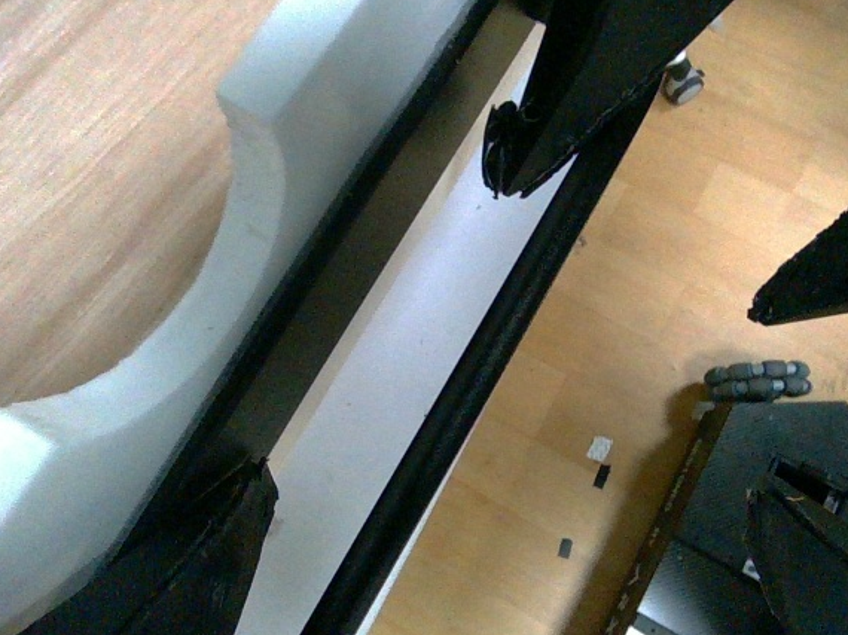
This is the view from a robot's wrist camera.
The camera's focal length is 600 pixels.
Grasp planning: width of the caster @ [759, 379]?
Roughly 5.5 centimeters.
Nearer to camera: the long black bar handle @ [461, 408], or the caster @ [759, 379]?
Pretty sure it's the long black bar handle.
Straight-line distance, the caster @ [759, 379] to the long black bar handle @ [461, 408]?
Estimated: 85.6 centimeters.
